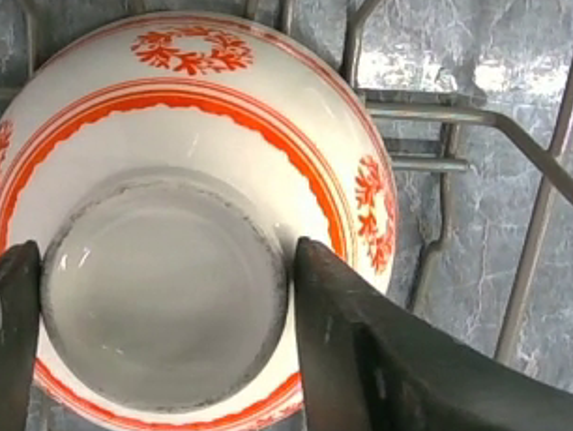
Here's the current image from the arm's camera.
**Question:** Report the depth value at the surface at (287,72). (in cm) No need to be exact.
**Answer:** 16 centimeters.

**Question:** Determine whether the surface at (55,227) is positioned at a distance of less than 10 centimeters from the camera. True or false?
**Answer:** False.

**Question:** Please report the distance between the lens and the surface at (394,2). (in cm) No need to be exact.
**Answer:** 20 centimeters.

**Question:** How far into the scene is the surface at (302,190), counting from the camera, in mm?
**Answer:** 149 millimeters.

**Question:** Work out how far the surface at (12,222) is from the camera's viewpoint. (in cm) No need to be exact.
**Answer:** 15 centimeters.

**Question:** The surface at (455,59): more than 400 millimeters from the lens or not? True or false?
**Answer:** False.

